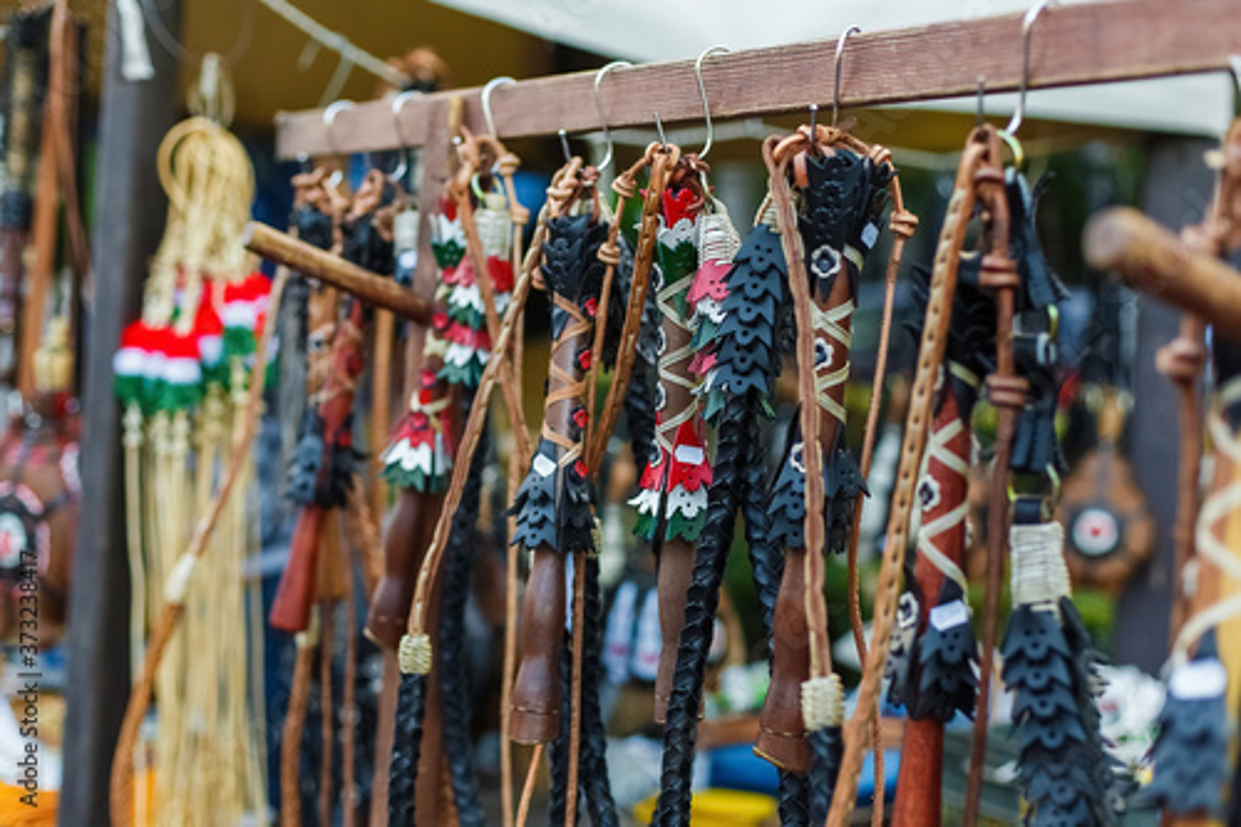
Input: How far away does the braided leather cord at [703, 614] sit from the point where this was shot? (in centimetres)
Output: 107.2 cm
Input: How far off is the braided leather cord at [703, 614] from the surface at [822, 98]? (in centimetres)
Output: 31.2 cm
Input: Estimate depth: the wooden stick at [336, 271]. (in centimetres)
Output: 121.4 cm
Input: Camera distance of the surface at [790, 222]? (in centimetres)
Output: 102.5 cm
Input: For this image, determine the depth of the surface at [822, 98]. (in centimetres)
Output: 106.5 cm
